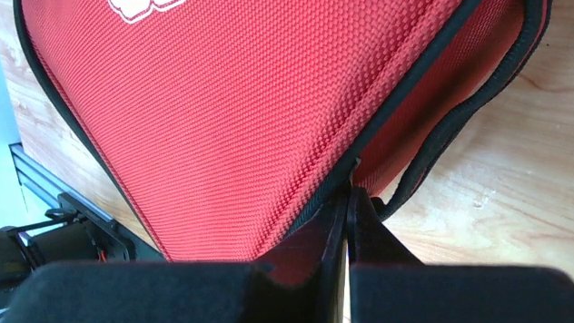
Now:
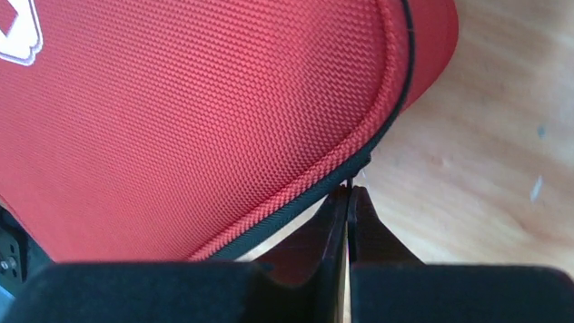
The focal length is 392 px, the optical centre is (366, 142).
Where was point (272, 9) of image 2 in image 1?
out of view
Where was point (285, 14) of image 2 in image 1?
out of view
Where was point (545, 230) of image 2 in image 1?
[560, 80]
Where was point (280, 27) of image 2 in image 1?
out of view
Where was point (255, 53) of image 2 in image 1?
out of view
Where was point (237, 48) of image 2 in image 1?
out of view
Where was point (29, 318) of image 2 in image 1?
on the gripper
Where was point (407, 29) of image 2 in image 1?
out of view
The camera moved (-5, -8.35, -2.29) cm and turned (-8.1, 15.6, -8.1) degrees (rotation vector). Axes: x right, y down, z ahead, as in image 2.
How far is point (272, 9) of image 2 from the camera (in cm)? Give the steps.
In image 1: out of view, so can't triangulate
Depth: about 10.5 cm
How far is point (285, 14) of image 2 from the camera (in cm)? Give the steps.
In image 1: out of view, so can't triangulate
Depth: about 10.4 cm
